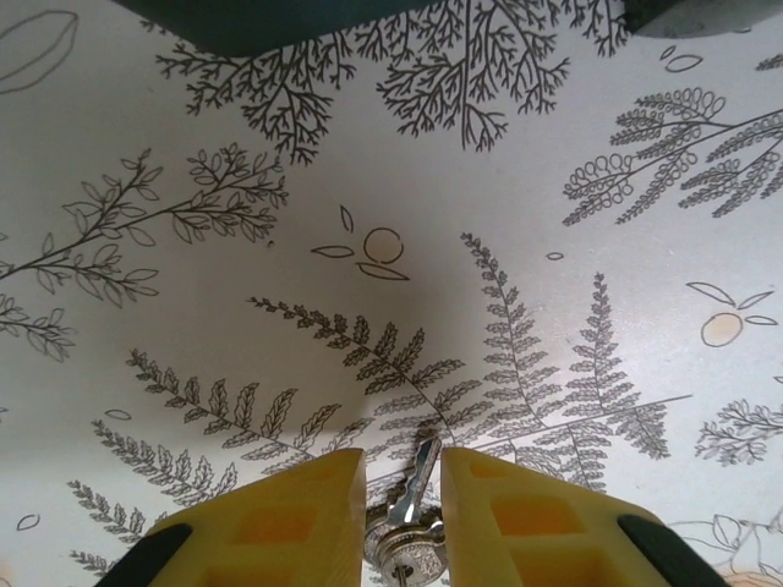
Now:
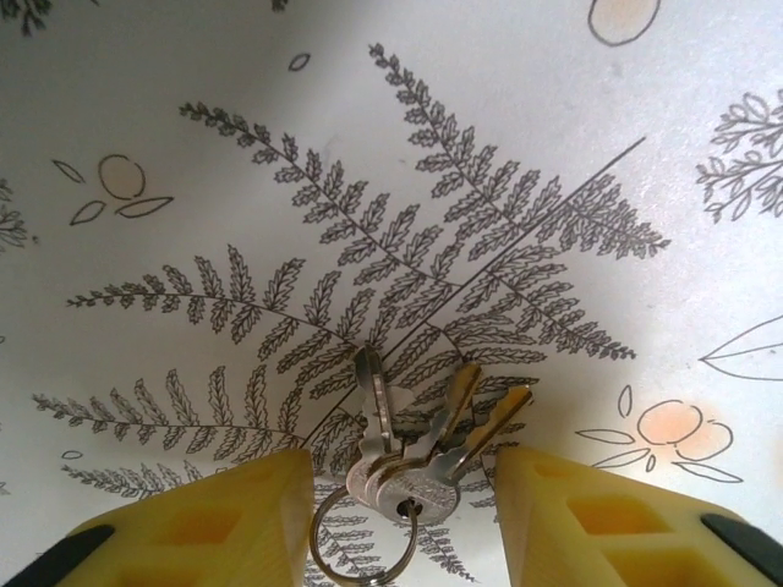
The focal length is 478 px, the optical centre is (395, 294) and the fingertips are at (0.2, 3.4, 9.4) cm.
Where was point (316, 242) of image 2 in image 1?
[481, 357]
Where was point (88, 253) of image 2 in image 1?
[305, 276]
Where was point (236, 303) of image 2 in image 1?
[391, 368]
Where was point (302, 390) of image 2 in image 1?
[387, 449]
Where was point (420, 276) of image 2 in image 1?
[527, 410]
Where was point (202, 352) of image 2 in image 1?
[332, 388]
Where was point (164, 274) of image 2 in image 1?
[354, 321]
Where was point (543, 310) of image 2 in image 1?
[582, 463]
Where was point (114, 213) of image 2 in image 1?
[354, 263]
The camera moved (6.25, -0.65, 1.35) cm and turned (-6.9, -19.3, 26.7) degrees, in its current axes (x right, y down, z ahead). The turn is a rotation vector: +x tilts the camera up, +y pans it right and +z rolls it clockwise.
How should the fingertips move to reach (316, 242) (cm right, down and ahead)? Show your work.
Match in image 1: (481, 357)
Lens distortion: small
Corrected for the turn = (481, 357) rotated by (6.9, 19.3, -26.7) degrees = (668, 213)
Disparity in x = 668 - 316 = 352 px
Pixels from centre = 668 - 395 = 273 px
Depth = (focal length * move right - pixels from centre * move ahead) / disparity = (478 * 6.25 - 273 * 1.35) / 352 = (2987.5 - 368.55) / 352 = 2618.95 / 352 = 7.4 cm
Right of the camera = (x - centre x) * depth / focal length = (316 - 395) * 7.4 / 478 = -1.2 cm
Down from the camera = (y - centre y) * depth / focal length = (242 - 294) * 7.4 / 478 = -0.8 cm
From the fingertips = (right, down, depth) - fingertips = (-1.2, -0.8, 7.4) - (0.2, 3.4, 9.4) = (-1.4, -4.2, -2.0) cm
Would closing now pinch that exact spot? no
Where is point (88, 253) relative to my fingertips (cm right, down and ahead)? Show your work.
Match in image 1: (305, 276)
Lens distortion: small
Corrected for the turn = (305, 276) rotated by (6.9, 19.3, -26.7) degrees = (450, 225)
Disparity in x = 450 - 88 = 362 px
Pixels from centre = 450 - 395 = 55 px
Depth = (focal length * move right - pixels from centre * move ahead) / disparity = (478 * 6.25 - 55 * 1.35) / 362 = (2987.5 - 74.25) / 362 = 2913.25 / 362 = 8.0 cm
Right of the camera = (x - centre x) * depth / focal length = (88 - 395) * 8.0 / 478 = -5.1 cm
Down from the camera = (y - centre y) * depth / focal length = (253 - 294) * 8.0 / 478 = -0.7 cm
From the fingertips = (right, down, depth) - fingertips = (-5.1, -0.7, 8.0) - (0.2, 3.4, 9.4) = (-5.3, -4.1, -1.4) cm
Would closing now pinch that exact spot? no
